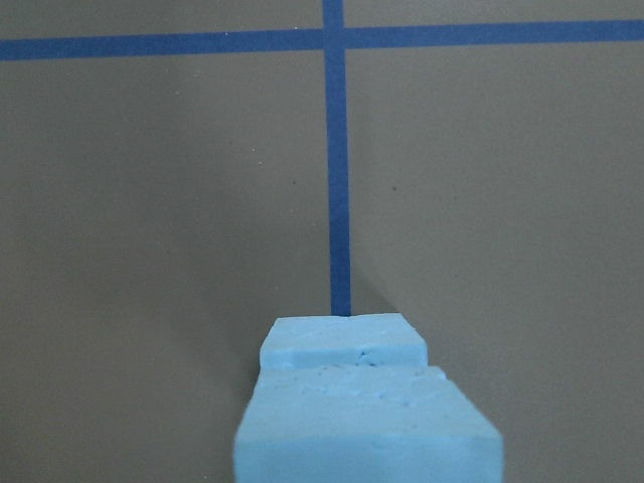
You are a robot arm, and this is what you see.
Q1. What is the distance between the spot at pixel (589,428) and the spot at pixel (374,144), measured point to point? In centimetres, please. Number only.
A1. 17.8

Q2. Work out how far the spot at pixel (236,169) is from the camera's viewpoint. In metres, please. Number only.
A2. 0.228

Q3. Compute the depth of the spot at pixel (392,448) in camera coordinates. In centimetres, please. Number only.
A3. 11.0

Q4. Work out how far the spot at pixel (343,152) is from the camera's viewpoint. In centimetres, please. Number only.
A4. 22.7

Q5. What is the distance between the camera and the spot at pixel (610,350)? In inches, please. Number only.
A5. 9.1

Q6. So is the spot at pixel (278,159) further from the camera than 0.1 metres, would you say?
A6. Yes

